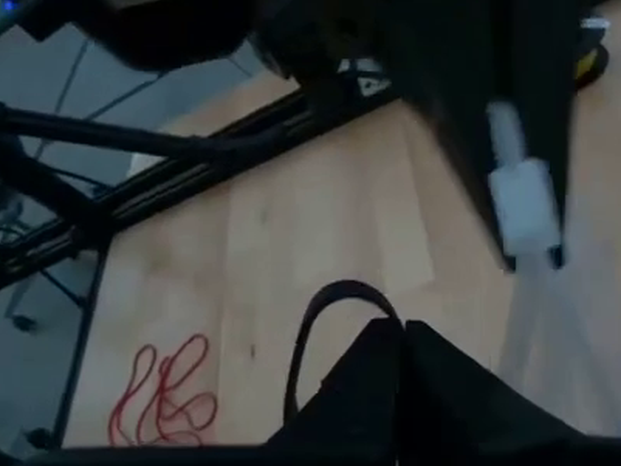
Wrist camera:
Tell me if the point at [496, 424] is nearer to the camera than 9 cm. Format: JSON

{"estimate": true}

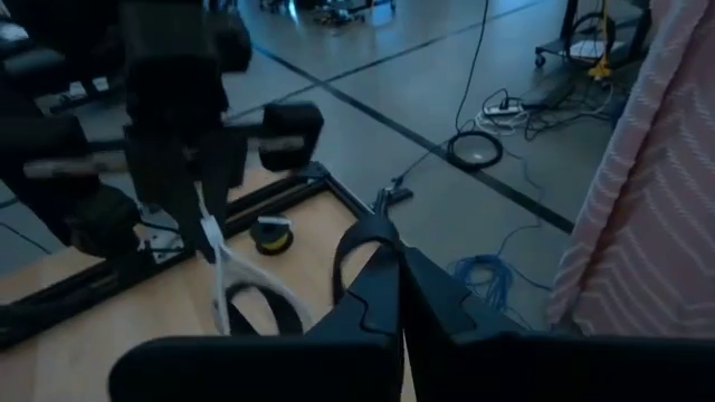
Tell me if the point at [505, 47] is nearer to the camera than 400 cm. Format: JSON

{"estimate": true}

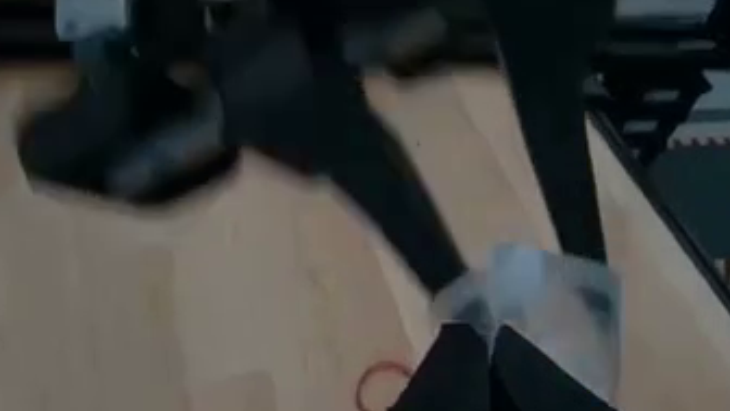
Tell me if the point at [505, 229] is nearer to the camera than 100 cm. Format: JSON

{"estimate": true}

